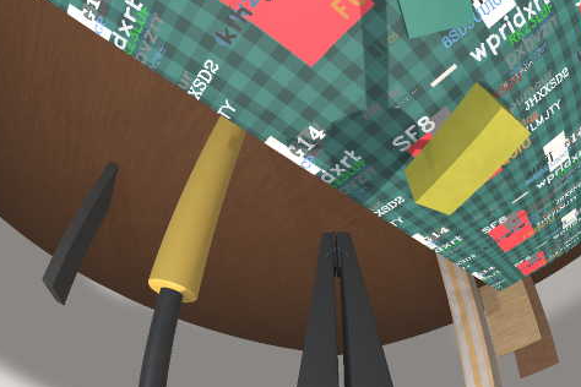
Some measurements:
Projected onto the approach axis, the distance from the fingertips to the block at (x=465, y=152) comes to 4.5 cm.
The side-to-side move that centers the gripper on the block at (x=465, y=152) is 8.9 cm right.
